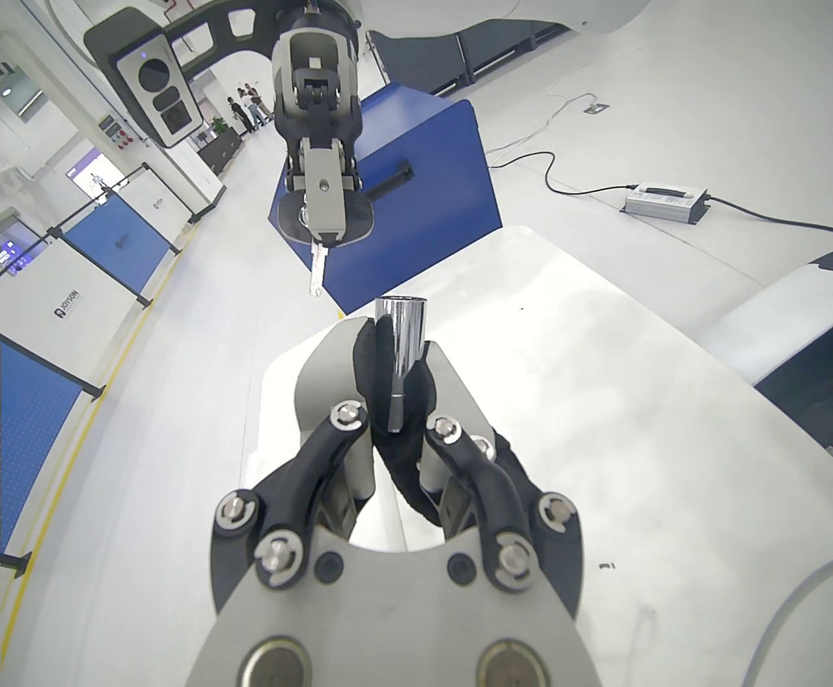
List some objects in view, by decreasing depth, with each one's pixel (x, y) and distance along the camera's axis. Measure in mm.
white partition panel: [182, 155], 5086 mm
white partition panel: [146, 193], 4623 mm
blue partition panel: [114, 235], 3718 mm
silver power adapter: [673, 203], 1128 mm
blue partition panel: [449, 203], 611 mm

